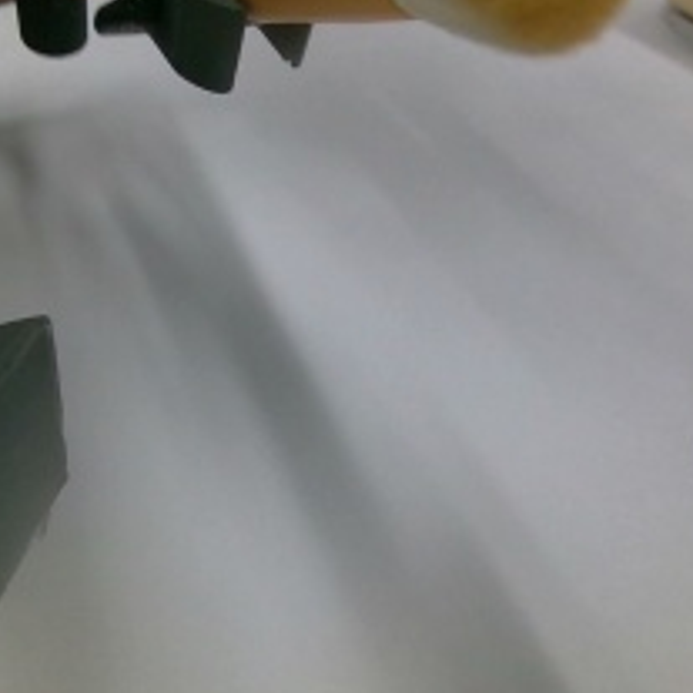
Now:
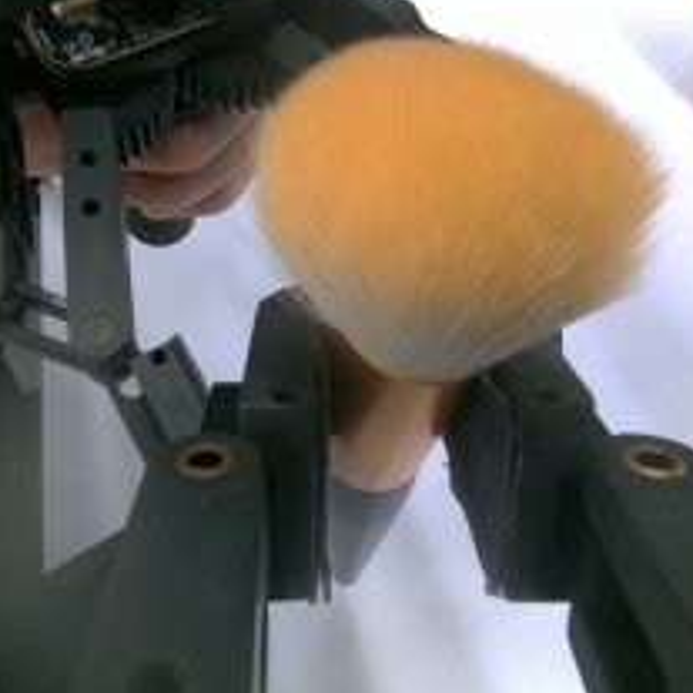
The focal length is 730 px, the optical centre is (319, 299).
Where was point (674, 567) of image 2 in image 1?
on the gripper
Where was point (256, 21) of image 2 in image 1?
out of view
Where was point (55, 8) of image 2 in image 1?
out of view
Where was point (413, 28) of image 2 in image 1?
out of view
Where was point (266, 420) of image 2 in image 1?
moved
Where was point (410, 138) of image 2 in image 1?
out of view
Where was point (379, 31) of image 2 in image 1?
out of view
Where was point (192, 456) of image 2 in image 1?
on the gripper
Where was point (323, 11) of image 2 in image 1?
out of view
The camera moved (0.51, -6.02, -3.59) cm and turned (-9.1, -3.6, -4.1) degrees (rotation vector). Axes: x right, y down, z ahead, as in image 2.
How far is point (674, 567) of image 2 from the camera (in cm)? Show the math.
Same point in image 1: it moves with the camera, so can't triangulate
Estimated depth ≈ 5.5 cm
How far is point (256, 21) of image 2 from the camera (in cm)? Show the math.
Same point in image 1: out of view, so can't triangulate
Estimated depth ≈ 15.4 cm
